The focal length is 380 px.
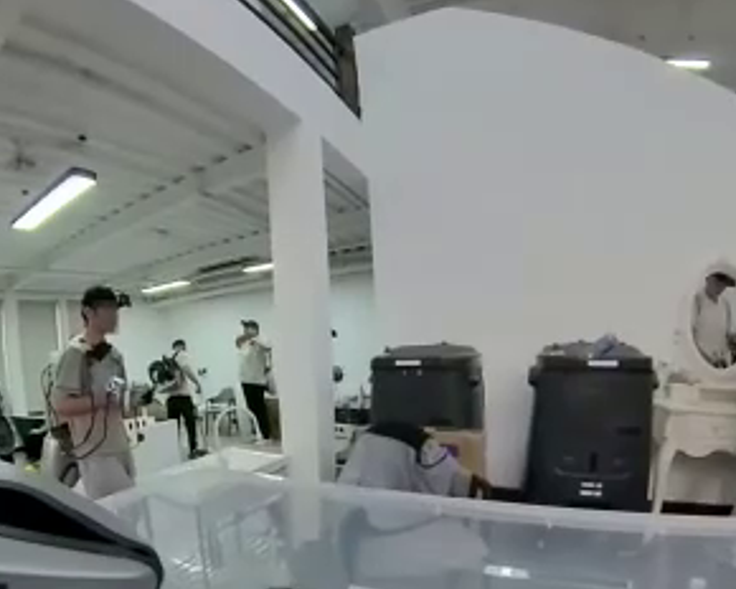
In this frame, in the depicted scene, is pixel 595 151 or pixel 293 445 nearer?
pixel 293 445

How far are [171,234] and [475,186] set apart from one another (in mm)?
3120

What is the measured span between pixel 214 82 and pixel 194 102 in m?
0.519

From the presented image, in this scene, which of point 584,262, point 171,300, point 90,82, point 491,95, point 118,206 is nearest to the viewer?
point 90,82

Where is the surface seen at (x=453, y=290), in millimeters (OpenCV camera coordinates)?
(559, -33, 2613)

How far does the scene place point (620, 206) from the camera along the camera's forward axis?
2.334 metres

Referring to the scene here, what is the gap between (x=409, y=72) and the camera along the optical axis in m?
2.934

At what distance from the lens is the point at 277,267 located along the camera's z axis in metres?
2.068

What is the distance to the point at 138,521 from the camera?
302mm

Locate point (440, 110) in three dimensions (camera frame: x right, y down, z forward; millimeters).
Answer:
(531, -1317, 2810)

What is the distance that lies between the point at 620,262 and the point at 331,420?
198.7 centimetres

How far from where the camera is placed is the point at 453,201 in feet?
8.856

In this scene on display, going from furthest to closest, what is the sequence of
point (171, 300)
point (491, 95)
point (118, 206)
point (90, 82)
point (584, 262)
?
point (171, 300), point (118, 206), point (491, 95), point (584, 262), point (90, 82)

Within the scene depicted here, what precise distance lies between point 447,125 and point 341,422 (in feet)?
8.097

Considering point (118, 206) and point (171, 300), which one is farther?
point (171, 300)

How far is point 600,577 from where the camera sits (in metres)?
0.251

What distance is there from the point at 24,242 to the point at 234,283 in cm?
252.8

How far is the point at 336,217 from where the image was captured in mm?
4253

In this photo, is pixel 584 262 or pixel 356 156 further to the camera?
pixel 356 156

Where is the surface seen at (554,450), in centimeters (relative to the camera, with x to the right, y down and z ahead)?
(88.8, 66.8, 163.8)

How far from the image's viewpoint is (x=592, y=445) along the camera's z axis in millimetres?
1560

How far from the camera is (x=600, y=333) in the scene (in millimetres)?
2267

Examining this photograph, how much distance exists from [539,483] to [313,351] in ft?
4.247
